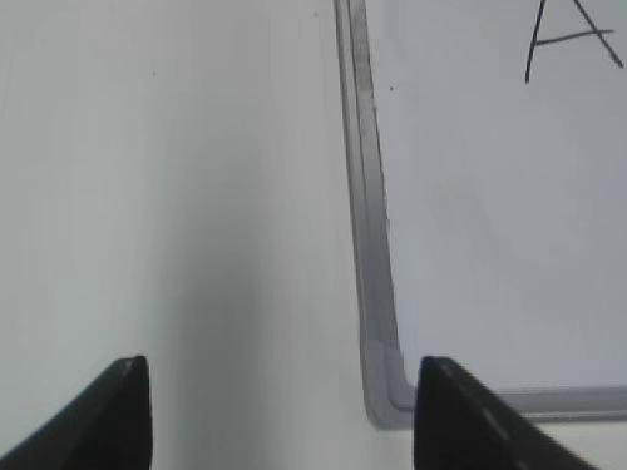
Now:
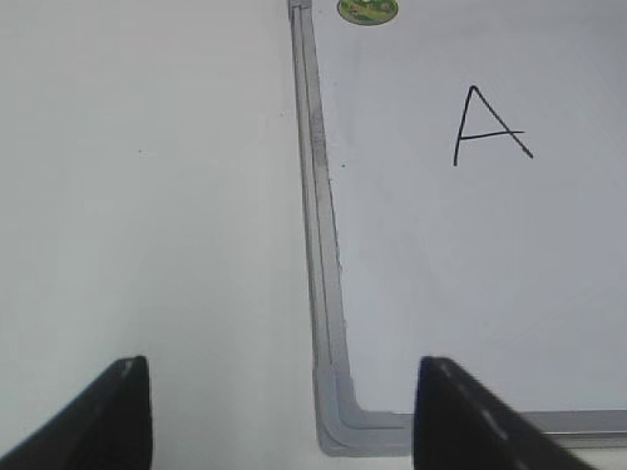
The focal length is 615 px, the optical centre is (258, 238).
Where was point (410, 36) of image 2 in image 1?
out of view
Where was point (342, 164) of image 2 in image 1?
[391, 86]
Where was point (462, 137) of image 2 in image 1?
[537, 41]
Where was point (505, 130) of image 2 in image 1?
[591, 30]
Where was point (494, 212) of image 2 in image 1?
[569, 144]
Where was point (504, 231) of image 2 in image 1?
[579, 169]
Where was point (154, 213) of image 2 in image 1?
[180, 158]
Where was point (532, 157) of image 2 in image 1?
[621, 66]
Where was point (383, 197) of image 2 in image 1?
[438, 129]
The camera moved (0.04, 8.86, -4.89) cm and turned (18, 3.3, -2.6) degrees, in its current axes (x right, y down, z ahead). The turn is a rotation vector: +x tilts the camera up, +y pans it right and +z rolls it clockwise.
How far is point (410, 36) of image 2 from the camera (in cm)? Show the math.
Match in image 1: out of view, so can't triangulate
Depth by eye ≈ 54.5 cm
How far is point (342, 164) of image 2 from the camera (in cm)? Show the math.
Match in image 1: (391, 86)
Lens distortion: small
Corrected for the turn = (391, 86) rotated by (-18, -3.3, 2.6) degrees = (353, 288)
Parallax in y = 288 − 164 = 124 px
Pixels from centre = 288 − 238 = 50 px
Depth = (focal length × move down − pixels from centre × move ahead) ÷ parallax = (615 × 8.86 − 50 × (-4.89)) ÷ 124 = (5448.9 − (-244.5)) ÷ 124 = 5693.4 ÷ 124 = 45.9 cm
